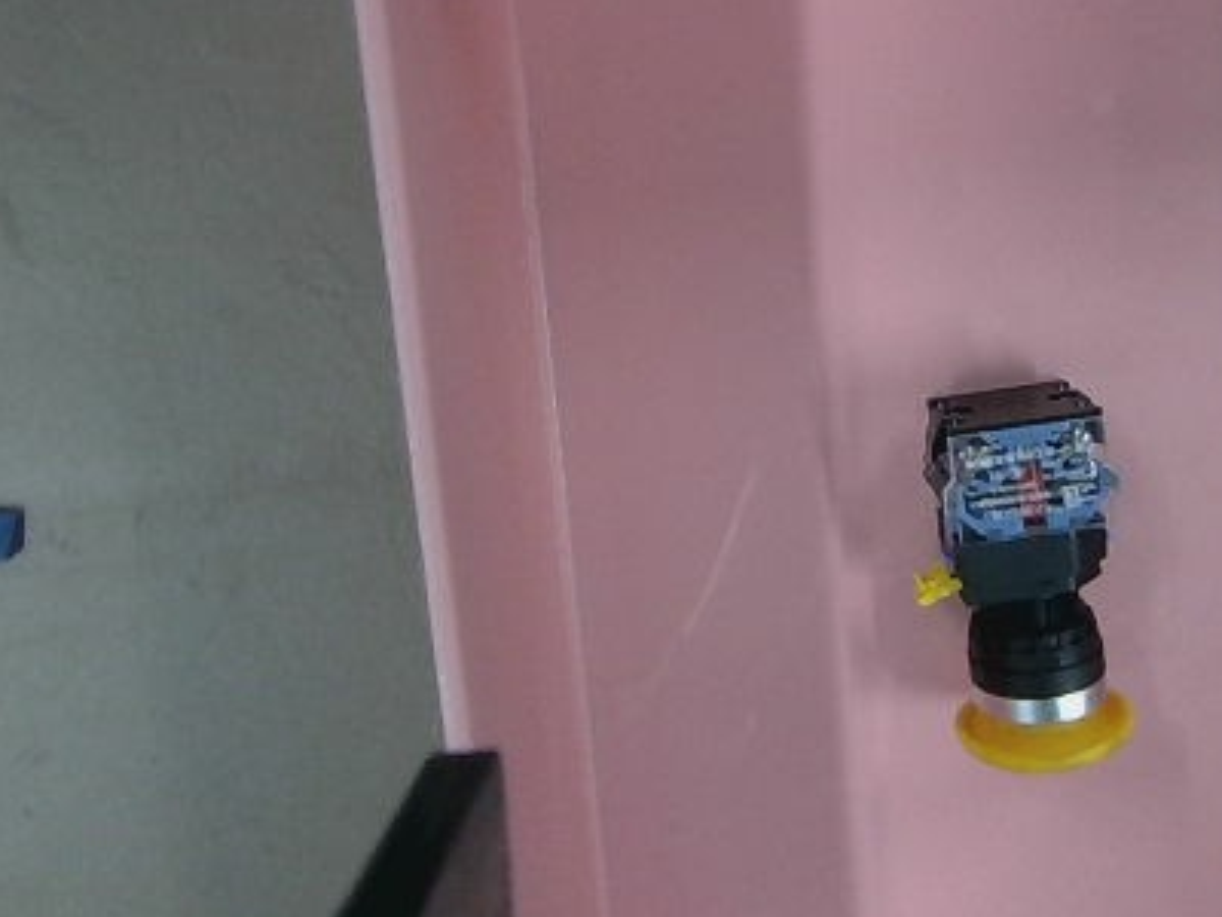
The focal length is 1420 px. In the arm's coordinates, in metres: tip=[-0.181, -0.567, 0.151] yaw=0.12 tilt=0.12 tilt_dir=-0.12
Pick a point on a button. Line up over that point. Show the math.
Button: pixel (1031, 585)
Where the gripper would land: (802, 441)
Offset right in the image ≈ 0.044 m
Offset up in the image ≈ -0.026 m
Image right, in the arm's axes = (cos(yaw), sin(yaw)) = (cos(0.12), sin(0.12)) = (0.993, 0.120)
Image up, in the arm's axes = (-sin(yaw), cos(yaw)) = (-0.120, 0.993)
Move = offset right × image right + offset up × image up = 0.044 × (0.993, 0.120) + (-0.026) × (-0.120, 0.993) = (0.047, -0.021) m
Target = tip + move = (-0.181, -0.567) + (0.047, -0.021) = (-0.134, -0.588) m
Length of the move = √(0.047² + (-0.021)²) = 0.051 m
Lined up before the move (within 0.02 m)? 0.051 ≥ 0.02, so no
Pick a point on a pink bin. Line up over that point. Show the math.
Pink bin: pixel (432, 288)
Where the gripper would land: (802, 441)
Offset right in the image ≈ -0.062 m
Offset up in the image ≈ 0.049 m
Image right, in the arm's axes = (cos(yaw), sin(yaw)) = (cos(0.12), sin(0.12)) = (0.993, 0.120)
Image up, in the arm's axes = (-sin(yaw), cos(yaw)) = (-0.120, 0.993)
Move = offset right × image right + offset up × image up = -0.062 × (0.993, 0.120) + 0.049 × (-0.120, 0.993) = (-0.067, 0.041) m
Target = tip + move = (-0.181, -0.567) + (-0.067, 0.041) = (-0.248, -0.526) m
Length of the move = √((-0.067)² + 0.041²) = 0.079 m
Lined up before the move (within 0.02 m)? 0.079 ≥ 0.02, so no
